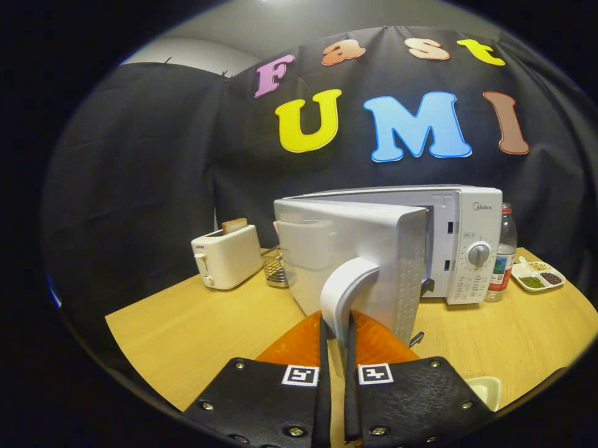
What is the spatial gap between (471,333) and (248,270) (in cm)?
58.3

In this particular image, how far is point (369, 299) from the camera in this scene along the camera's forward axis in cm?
12.6

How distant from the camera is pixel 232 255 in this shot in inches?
21.35

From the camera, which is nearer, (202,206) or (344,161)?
(344,161)

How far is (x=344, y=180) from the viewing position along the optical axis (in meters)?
0.687

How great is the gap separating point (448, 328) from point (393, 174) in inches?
21.26

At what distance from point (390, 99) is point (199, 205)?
3.269ft

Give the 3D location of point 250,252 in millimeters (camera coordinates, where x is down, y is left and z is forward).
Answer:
(98, 152, 618)

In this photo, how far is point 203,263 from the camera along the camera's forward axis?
1.713 ft

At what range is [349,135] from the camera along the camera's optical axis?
0.645 m

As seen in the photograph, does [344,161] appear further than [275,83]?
No

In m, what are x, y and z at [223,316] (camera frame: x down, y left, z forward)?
(0.233, 0.183, 0.399)

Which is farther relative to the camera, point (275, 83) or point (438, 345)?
point (275, 83)

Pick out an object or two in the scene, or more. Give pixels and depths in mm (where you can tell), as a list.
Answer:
- white microwave (463, 242): 230 mm
- food (379, 345): 81 mm
- table (195, 323): 369 mm
- door handle (342, 292)

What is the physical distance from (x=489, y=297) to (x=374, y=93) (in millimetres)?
796

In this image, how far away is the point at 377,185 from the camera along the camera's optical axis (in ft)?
2.064

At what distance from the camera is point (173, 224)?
0.849 meters

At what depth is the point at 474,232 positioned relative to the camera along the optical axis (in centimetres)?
21.6
